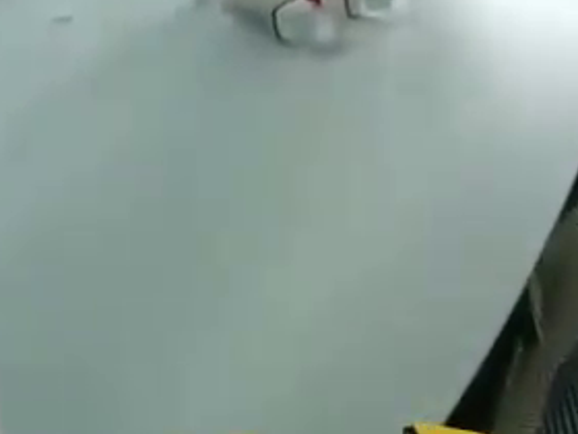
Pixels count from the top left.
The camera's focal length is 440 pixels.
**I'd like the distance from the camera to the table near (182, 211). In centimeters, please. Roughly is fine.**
Its depth is about 22 centimeters.

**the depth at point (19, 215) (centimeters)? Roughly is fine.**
25 centimeters.

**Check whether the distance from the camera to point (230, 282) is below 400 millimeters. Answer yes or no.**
yes

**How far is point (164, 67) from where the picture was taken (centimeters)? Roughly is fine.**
Roughly 32 centimeters.

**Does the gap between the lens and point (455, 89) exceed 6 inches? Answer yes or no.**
yes

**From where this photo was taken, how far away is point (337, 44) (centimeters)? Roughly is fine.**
The depth is 29 centimeters.

